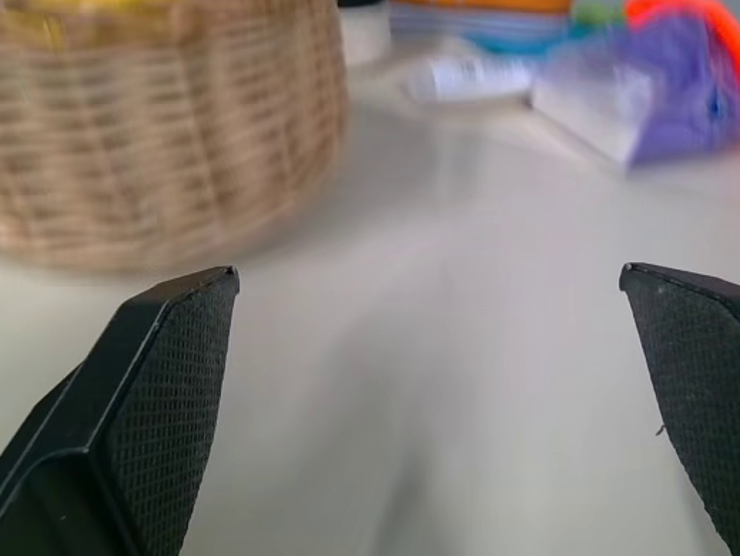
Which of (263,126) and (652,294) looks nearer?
(652,294)

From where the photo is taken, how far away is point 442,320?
0.22m

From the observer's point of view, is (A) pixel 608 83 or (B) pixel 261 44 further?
(A) pixel 608 83

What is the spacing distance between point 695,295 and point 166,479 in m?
0.08

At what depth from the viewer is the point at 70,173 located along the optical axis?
190mm

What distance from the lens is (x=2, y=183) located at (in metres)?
0.19

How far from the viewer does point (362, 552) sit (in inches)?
5.83

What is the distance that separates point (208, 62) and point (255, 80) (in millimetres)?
20

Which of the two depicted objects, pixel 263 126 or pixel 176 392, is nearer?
pixel 176 392

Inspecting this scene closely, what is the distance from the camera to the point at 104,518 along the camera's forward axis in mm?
61

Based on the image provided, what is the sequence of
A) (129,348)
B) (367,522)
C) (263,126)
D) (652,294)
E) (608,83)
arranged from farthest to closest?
1. (608,83)
2. (263,126)
3. (367,522)
4. (652,294)
5. (129,348)

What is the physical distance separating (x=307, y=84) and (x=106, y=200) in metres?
0.09

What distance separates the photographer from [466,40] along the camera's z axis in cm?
49.3

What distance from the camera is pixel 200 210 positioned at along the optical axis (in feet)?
0.70

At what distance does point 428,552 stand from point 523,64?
1.094ft

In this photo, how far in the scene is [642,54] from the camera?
1.100 ft

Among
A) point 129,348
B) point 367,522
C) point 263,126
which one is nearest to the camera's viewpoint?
point 129,348

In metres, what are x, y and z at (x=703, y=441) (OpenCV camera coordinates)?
(0.046, 0.023, 0.077)

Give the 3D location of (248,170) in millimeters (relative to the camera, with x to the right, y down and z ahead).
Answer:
(-47, -42, 216)

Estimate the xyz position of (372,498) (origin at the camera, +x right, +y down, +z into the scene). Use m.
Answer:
(0.001, 0.062, 0.160)

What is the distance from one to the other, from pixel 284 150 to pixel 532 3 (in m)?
0.36

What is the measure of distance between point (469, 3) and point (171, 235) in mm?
379

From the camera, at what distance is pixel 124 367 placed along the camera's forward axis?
6.5 centimetres
